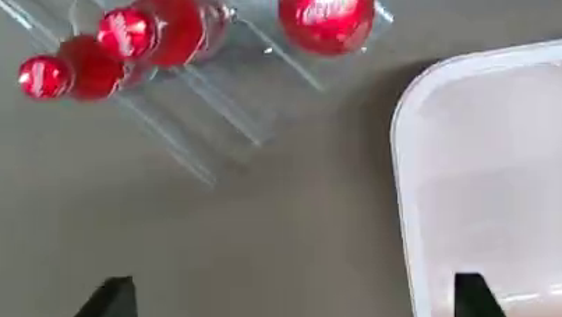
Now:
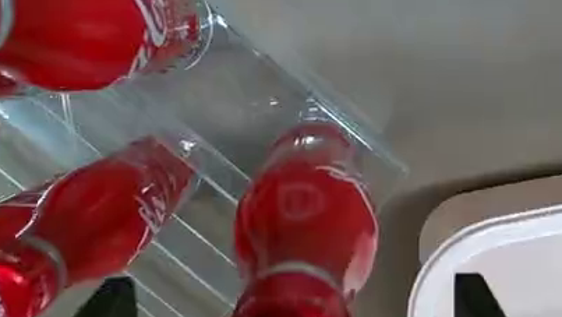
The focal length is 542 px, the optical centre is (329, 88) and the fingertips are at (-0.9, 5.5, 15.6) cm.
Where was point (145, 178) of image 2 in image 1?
[202, 5]
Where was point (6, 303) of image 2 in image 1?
[131, 37]
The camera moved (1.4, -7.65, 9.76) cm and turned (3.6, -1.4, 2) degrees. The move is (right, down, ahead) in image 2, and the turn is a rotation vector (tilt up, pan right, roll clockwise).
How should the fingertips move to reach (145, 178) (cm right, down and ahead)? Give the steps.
In image 1: (202, 5)
Lens distortion: small
With the camera's turn undone = (202, 5) rotated by (-3.6, 1.4, -2) degrees = (215, 44)
Shift in y = 44 - 178 = -134 px
Pixels from centre = 44 - 88 = -44 px
Depth = (focal length * move down - pixels from centre * move ahead) / shift = (542 * (-7.65) - (-44) * 9.76) / (-134) = (-4146.3 - (-429.44)) / (-134) = -3716.86 / (-134) = 27.7 cm
Right of the camera = (x - centre x) * depth / focal length = (145 - 329) * 27.7 / 542 = -9.4 cm
Down from the camera = (y - centre y) * depth / focal length = (178 - 88) * 27.7 / 542 = 4.6 cm
From the fingertips = (right, down, depth) - fingertips = (-9.4, 4.6, 27.7) - (-0.9, 5.5, 15.6) = (-8.5, -0.9, 12.1) cm
If I closed now, would that point be between the fingertips? no
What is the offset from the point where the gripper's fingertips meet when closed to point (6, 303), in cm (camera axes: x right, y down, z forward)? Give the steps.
In image 1: (131, 37)
Lens distortion: small
With the camera's turn undone = (131, 37) rotated by (-3.6, 1.4, -2) degrees = (146, 78)
Shift in y = 78 - 303 = -225 px
Pixels from centre = 78 - 88 = -10 px
Depth = (focal length * move down - pixels from centre * move ahead) / shift = (542 * (-7.65) - (-10) * 9.76) / (-225) = (-4146.3 - (-97.6)) / (-225) = -4048.7 / (-225) = 18.0 cm
Right of the camera: about -10.9 cm
Down from the camera: about 7.2 cm
From the fingertips = (right, down, depth) - fingertips = (-10.9, 7.2, 18.0) - (-0.9, 5.5, 15.6) = (-10.0, 1.7, 2.4) cm
If I closed now, would that point be between the fingertips? no
